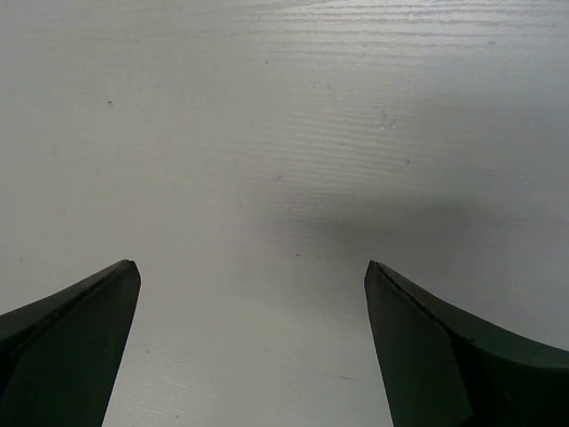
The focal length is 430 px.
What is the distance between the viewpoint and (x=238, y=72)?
9.88 inches

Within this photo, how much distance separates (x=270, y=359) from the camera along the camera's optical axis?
31.4cm

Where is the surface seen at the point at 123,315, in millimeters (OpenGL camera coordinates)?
(-51, -33, -132)

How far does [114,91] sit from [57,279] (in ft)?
0.60

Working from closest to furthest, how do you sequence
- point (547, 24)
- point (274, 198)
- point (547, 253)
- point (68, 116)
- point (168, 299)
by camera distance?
point (547, 24), point (547, 253), point (274, 198), point (68, 116), point (168, 299)

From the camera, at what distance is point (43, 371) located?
3.37 inches

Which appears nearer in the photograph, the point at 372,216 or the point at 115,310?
the point at 115,310

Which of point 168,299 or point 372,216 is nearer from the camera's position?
point 372,216

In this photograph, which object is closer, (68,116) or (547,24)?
(547,24)

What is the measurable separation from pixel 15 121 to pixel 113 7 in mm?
131

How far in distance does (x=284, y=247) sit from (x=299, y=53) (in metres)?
0.12

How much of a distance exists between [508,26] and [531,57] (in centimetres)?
1.8

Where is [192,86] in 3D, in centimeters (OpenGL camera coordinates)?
(-5.7, 7.9, -26.3)

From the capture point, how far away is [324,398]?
31.0 cm

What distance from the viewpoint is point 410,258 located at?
0.25m

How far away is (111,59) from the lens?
276 millimetres

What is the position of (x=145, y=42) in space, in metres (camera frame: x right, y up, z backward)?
(-0.087, 0.107, -0.264)

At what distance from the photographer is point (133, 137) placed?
0.951 ft

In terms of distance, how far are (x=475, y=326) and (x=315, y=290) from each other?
0.20 metres

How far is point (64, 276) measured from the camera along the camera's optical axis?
361 mm

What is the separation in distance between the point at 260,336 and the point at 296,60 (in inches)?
7.54

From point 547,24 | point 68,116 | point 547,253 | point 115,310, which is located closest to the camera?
point 115,310

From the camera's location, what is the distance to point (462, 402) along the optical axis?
0.08m
